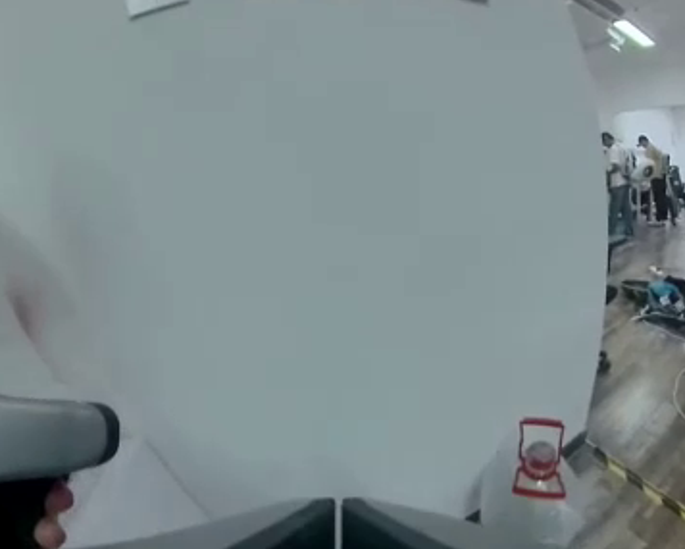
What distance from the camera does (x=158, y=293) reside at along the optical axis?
0.35m

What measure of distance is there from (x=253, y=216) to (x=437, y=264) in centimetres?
30.6

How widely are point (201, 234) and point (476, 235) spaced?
45.1 centimetres

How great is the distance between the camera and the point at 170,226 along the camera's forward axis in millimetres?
353

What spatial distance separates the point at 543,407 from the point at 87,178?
43.31 inches

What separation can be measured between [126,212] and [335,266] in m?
0.29

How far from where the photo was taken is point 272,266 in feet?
1.32

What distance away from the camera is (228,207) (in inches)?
14.85

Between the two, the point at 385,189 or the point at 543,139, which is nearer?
the point at 385,189

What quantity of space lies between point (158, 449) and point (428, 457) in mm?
548

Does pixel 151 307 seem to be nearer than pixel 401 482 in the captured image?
Yes

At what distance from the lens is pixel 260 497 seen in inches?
16.43

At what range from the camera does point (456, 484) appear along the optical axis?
1.956 ft

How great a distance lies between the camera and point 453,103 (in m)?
0.48

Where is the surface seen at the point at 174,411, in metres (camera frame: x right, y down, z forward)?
(-0.255, 0.192, 0.360)

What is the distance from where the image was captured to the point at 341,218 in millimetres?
432

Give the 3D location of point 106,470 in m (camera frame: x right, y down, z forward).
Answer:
(-0.303, 0.225, 0.243)

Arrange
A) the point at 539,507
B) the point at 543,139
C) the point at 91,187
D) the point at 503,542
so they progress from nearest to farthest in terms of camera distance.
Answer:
1. the point at 503,542
2. the point at 91,187
3. the point at 539,507
4. the point at 543,139

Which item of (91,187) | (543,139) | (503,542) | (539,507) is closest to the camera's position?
(503,542)

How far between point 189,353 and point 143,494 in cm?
21.6

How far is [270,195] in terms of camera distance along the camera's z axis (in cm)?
39.5

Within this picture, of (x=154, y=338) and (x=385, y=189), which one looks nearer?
(x=154, y=338)

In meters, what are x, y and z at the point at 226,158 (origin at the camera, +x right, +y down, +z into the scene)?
(-0.148, -0.156, 0.372)
